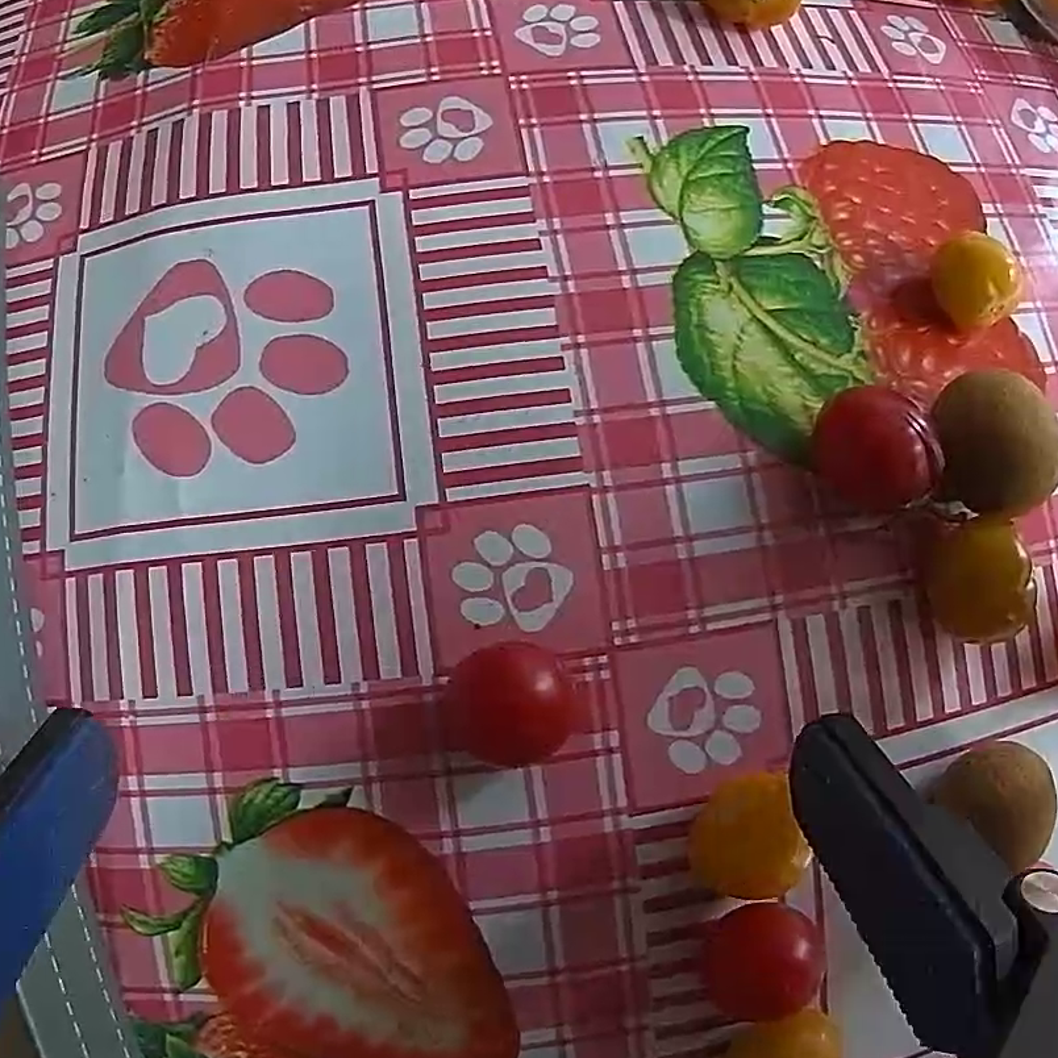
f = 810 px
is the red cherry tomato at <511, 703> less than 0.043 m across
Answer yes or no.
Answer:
yes
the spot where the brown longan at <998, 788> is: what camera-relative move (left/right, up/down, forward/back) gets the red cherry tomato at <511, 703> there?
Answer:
right by 0.081 m, then down by 0.018 m, then back by 0.011 m
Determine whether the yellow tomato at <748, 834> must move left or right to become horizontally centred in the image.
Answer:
left
